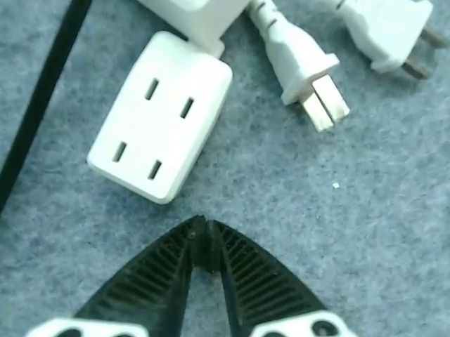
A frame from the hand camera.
What width must the gripper clear to close on the plug near (162, 119)?
a: 31 millimetres
b: 65 millimetres
a
Longest visible extent of the plug near (162, 119)?
a: 26 millimetres
b: 50 millimetres
b
Please report the distance between the lens and the plug near (162, 119).
a: 465 millimetres
b: 216 millimetres
c: 100 millimetres
c
